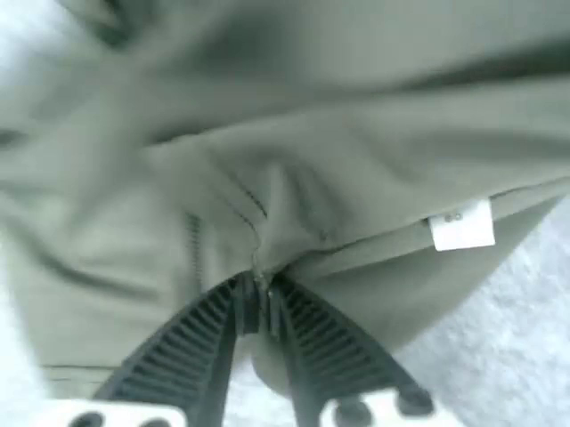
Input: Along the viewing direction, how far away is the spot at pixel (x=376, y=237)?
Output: roughly 149 millimeters
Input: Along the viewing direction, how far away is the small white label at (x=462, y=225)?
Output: roughly 146 millimeters
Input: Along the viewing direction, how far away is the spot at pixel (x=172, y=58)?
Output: roughly 148 millimeters
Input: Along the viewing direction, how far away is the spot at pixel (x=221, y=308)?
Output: roughly 112 millimeters
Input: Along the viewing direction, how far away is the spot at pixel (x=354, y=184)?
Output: roughly 147 millimeters
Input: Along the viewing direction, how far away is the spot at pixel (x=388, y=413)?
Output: roughly 74 millimeters
